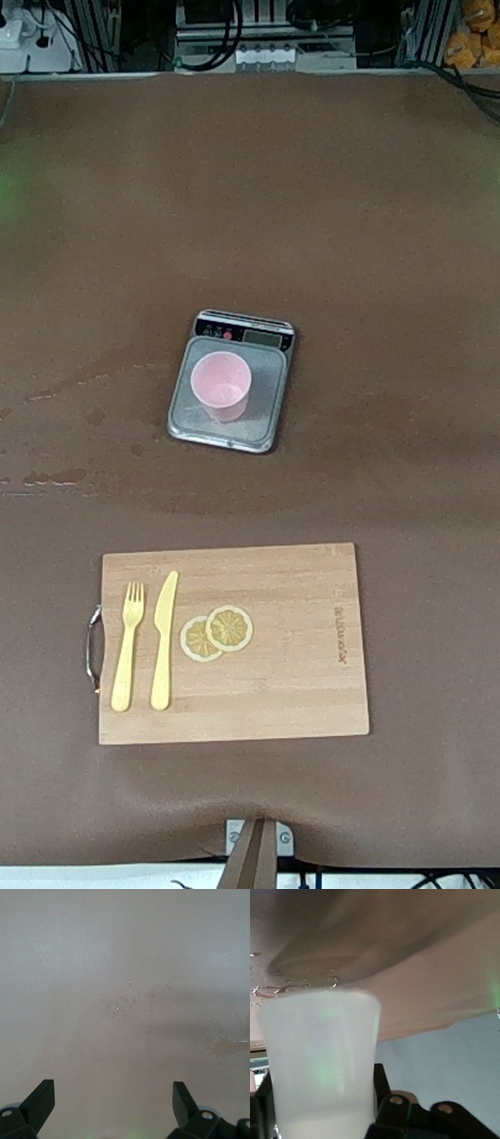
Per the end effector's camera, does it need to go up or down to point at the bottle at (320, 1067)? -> up
